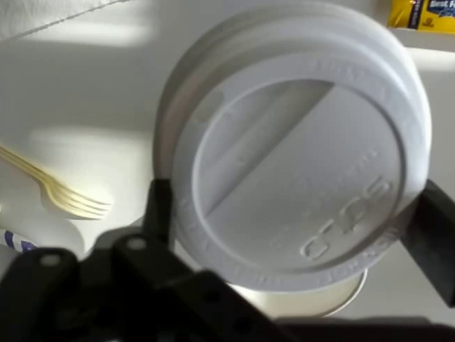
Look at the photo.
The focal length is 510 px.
Give me the width of the white lid at (293, 129), please. A rough figure will do.
Around 8 centimeters.
need distance the white lid at (293, 129) to the fork at (87, 208)
A rough figure will do.
Around 31 centimeters.
